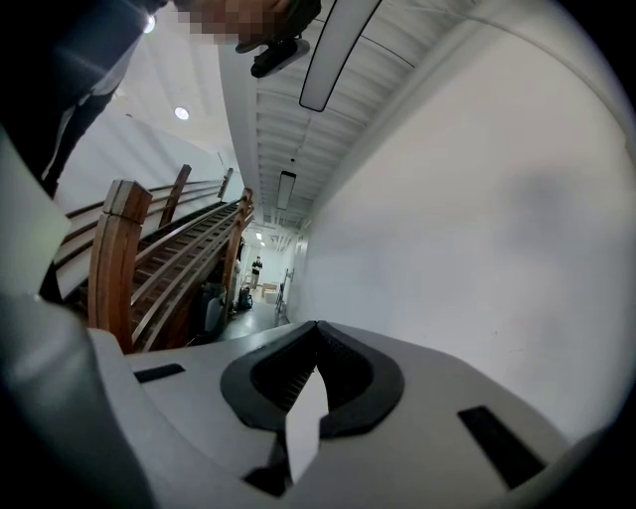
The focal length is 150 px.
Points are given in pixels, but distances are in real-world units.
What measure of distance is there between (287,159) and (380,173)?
55.08 inches

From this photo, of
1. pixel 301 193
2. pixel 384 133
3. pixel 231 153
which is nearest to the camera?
pixel 384 133

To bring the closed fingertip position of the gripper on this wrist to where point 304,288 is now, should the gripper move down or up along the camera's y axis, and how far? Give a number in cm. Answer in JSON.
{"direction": "down", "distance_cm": 50.0}

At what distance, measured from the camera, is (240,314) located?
103.89 inches

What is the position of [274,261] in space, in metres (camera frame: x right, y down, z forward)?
(-1.145, 0.292, 3.926)

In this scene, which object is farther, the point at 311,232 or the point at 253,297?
the point at 253,297

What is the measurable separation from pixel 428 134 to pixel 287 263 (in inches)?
140.62

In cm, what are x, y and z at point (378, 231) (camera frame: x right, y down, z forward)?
(35.4, -11.7, 84.4)

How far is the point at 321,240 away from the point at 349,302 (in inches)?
41.06

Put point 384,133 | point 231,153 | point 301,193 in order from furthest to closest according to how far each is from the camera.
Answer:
point 231,153, point 301,193, point 384,133

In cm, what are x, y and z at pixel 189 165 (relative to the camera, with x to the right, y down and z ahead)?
(-239.7, -159.8, 207.3)

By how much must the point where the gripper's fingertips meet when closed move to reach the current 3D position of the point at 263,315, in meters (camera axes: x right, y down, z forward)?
(-1.139, 1.324, 2.857)

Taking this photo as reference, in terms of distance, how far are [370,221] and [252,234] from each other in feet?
11.829

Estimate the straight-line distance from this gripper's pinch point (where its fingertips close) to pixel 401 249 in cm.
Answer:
66.6

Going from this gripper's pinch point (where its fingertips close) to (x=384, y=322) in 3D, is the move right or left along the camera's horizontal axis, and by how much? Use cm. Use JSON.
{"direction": "right", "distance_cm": 32.4}

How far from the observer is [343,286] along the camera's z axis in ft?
3.710

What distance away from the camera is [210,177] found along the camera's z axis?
305.3 centimetres

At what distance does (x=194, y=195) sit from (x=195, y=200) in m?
0.119

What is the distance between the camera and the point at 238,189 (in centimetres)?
406.8

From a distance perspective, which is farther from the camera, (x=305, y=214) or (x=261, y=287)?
(x=261, y=287)

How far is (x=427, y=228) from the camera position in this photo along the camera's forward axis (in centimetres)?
51.5

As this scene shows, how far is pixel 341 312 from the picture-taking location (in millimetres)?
1071

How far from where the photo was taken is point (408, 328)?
50.5 cm

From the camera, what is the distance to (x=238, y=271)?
2671 millimetres

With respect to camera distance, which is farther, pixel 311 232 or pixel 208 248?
pixel 311 232

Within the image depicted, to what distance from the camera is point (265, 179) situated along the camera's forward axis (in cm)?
232.9

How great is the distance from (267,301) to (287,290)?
2.374ft
